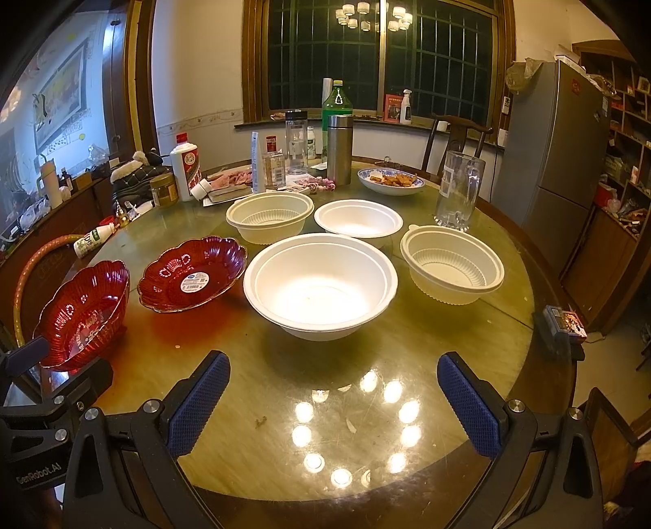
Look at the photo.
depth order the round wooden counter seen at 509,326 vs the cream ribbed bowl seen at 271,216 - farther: The cream ribbed bowl
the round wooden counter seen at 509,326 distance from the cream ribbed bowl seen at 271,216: 18.1 inches
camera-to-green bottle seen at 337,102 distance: 26.9 inches
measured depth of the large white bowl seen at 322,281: 13.1 inches
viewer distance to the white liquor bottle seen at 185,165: 20.3 inches
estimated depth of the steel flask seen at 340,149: 22.9 inches
